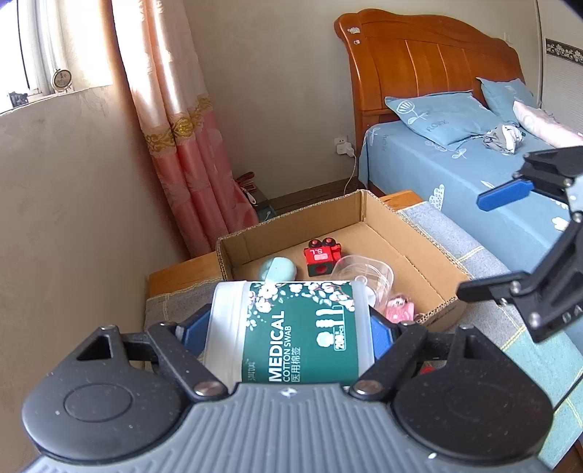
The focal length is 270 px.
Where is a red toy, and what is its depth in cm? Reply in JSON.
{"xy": [320, 255], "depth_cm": 37.1}
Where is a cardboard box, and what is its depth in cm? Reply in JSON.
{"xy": [367, 229], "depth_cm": 44.7}
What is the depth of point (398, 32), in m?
1.02
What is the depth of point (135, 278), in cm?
40.2
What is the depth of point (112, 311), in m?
0.29
